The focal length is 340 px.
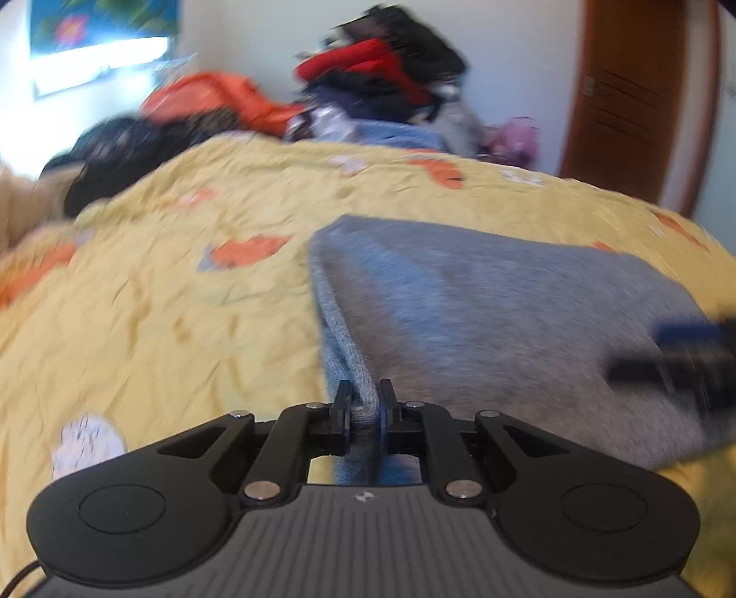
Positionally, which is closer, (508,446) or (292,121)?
(508,446)

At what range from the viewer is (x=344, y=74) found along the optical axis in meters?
1.41

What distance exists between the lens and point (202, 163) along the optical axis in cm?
52.0

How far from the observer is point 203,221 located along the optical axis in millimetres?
358

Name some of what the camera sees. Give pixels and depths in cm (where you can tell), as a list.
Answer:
- yellow bedsheet [161, 295]: 25.2 cm
- wooden door [640, 97]
- grey knit garment [483, 295]: 24.3 cm

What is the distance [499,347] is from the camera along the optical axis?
0.20 meters

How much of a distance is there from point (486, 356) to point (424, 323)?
4.5 cm

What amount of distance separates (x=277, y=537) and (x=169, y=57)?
2726 mm

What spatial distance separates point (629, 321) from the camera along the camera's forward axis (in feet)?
0.76

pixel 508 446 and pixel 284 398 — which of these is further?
pixel 284 398

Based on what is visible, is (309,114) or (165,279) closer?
(165,279)

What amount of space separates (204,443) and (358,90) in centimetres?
170.7

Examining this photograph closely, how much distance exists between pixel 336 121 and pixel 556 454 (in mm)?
886

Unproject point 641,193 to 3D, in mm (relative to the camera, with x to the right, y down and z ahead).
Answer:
(2058, -838, 1839)

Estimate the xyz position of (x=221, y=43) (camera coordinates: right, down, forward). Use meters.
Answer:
(-1.164, -2.130, 2.010)

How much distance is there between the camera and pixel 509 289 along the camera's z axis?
0.25 m

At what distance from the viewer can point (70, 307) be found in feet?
0.76

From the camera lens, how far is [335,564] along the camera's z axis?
41 mm
